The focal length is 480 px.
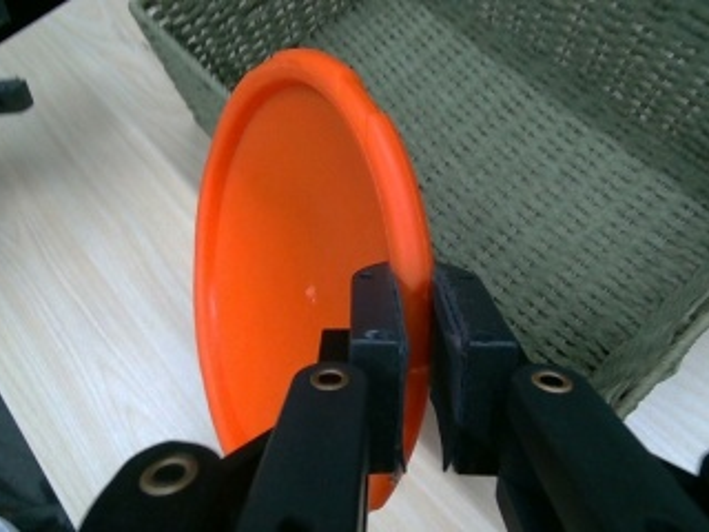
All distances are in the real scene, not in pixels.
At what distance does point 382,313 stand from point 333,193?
98 mm

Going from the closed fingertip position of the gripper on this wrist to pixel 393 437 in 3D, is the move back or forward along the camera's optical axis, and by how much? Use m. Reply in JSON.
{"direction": "back", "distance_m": 0.034}

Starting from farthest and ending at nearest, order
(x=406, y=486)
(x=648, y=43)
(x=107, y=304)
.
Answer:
(x=107, y=304), (x=648, y=43), (x=406, y=486)

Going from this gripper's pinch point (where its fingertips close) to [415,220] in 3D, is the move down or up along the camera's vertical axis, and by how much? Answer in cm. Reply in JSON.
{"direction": "up", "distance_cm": 1.8}

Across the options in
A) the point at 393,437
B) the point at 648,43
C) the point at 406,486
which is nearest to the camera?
the point at 393,437

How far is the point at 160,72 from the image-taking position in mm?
461

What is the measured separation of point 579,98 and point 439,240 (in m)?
0.172

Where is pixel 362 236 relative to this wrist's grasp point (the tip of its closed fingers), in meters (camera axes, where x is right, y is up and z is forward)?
(-0.008, 0.019, 0.052)

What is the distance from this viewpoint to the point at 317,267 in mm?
193

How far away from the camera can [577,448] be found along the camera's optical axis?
0.183ft

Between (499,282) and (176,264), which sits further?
(176,264)

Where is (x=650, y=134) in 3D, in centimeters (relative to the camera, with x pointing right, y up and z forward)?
(23.4, 10.4, 37.5)

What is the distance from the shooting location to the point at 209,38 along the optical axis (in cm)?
37.5

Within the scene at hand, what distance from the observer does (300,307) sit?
0.670ft

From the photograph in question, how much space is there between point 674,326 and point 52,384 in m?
0.410

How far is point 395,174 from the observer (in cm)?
10.2

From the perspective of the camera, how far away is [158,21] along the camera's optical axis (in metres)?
0.339

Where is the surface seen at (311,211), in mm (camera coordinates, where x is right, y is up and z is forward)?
(-17, 22, 191)

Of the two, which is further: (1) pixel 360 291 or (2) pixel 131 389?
(2) pixel 131 389

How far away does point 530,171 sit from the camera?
0.374 metres

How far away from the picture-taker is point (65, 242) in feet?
1.324

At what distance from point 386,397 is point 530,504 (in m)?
0.025

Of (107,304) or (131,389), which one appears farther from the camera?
(107,304)

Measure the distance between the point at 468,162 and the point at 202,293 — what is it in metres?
0.235

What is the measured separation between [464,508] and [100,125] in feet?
1.441

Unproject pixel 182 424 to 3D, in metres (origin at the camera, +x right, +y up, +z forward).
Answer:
(-0.120, -0.111, 0.338)

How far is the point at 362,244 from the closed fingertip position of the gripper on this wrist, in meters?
0.056
